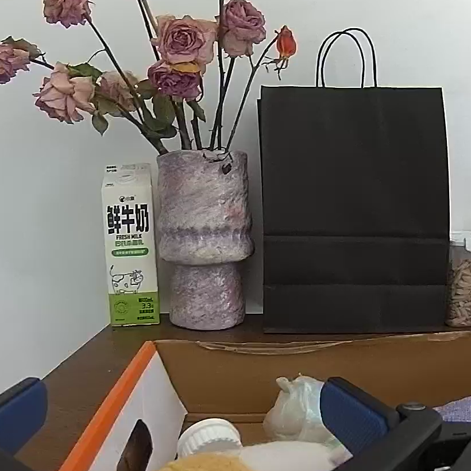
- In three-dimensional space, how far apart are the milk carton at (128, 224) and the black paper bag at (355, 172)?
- 12.7 inches
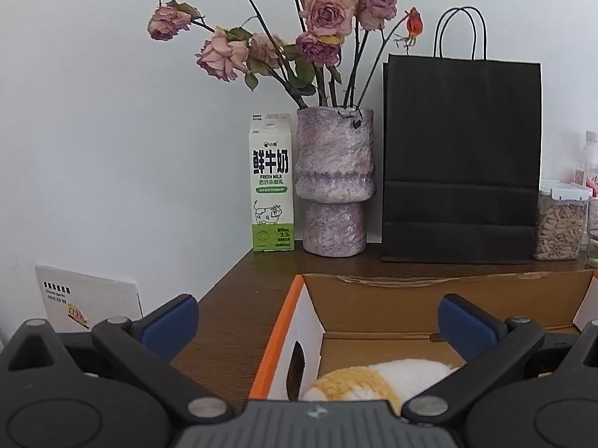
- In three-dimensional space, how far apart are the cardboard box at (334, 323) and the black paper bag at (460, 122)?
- 14.8 inches
